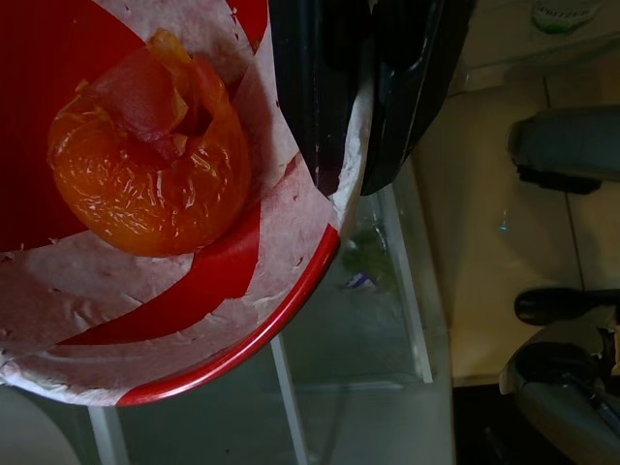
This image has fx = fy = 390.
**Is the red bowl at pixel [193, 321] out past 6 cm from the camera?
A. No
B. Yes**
B

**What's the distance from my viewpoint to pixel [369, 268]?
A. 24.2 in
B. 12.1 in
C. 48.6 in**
A

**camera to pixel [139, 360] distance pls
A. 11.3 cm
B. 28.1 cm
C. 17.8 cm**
A

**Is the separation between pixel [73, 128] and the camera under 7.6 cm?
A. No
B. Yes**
A

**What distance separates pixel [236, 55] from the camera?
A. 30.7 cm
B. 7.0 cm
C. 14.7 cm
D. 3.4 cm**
C

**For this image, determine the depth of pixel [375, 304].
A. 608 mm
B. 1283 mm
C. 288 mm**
A

